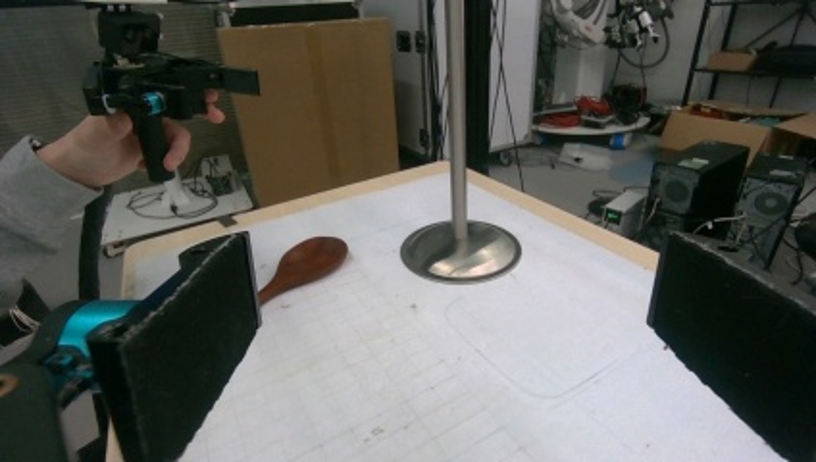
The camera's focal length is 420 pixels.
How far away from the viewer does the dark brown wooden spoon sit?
50.9 cm.

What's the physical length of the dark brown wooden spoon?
9.8 cm.

